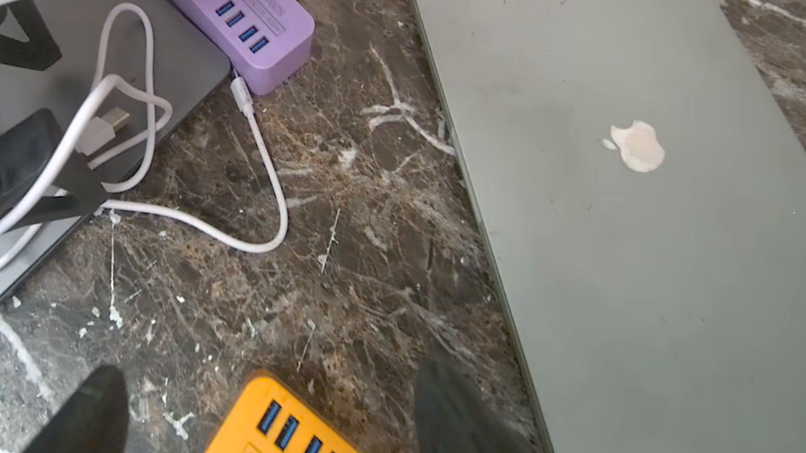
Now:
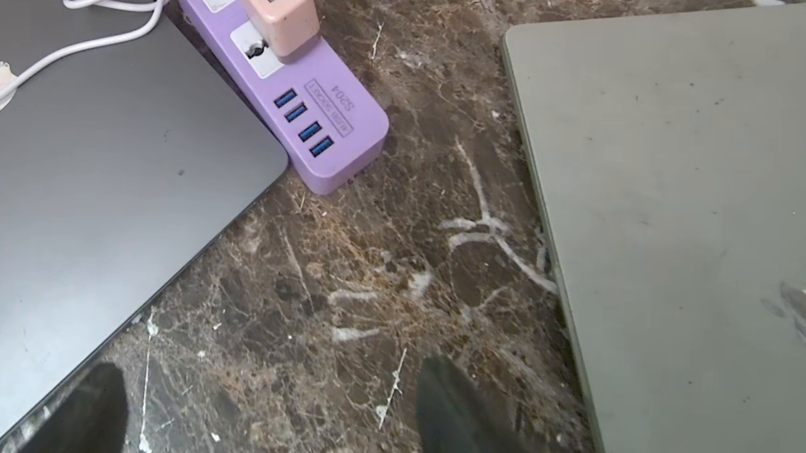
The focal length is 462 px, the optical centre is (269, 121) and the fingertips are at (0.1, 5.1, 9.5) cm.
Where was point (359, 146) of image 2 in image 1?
[291, 43]
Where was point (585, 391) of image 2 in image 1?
[479, 220]
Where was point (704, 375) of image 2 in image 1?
[562, 196]
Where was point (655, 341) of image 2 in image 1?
[526, 176]
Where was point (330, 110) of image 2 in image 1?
[265, 16]
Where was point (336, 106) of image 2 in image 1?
[270, 12]
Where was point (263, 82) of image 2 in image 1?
out of view
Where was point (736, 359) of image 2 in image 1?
[583, 182]
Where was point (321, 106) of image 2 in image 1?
[257, 13]
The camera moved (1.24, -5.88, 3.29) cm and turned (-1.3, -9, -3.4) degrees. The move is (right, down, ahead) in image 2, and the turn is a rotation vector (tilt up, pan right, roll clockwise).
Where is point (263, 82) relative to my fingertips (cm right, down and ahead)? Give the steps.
Same point in image 1: out of view, so can't triangulate
Depth by eye ≈ 24.8 cm
Right of the camera = (x - centre x) * depth / focal length = (263 - 269) * 24.8 / 462 = -0.3 cm
Down from the camera = (y - centre y) * depth / focal length = (82 - 121) * 24.8 / 462 = -2.1 cm
From the fingertips = (right, down, depth) - fingertips = (-0.3, -2.1, 24.8) - (0.1, 5.1, 9.5) = (-0.4, -7.2, 15.3) cm
Between the fingers? no
